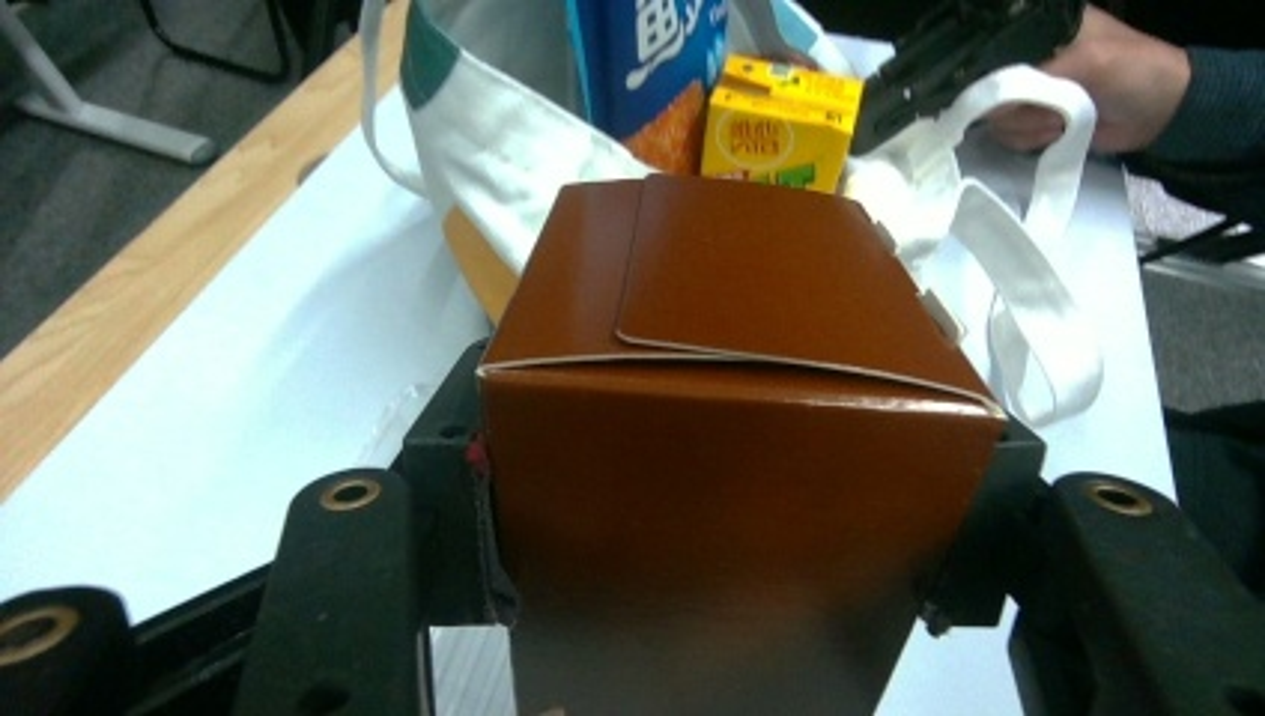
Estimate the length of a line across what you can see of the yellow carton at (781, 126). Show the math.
True size ≈ 6.2 cm
Opposite edges: (707, 112), (848, 140)
Apparent size = √((848 - 707)² + (140 - 112)²) = 144 px
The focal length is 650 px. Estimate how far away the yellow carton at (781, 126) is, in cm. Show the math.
Distance = focal length · true size / apparent size = 650 · 6.2 / 144 = 28.0 cm
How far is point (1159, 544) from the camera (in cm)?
6.3
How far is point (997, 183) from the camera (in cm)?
41.7
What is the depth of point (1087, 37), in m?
0.349
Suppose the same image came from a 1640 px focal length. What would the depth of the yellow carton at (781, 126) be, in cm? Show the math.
Distance = focal length · true size / apparent size = 1640 · 6.2 / 144 = 70.6 cm
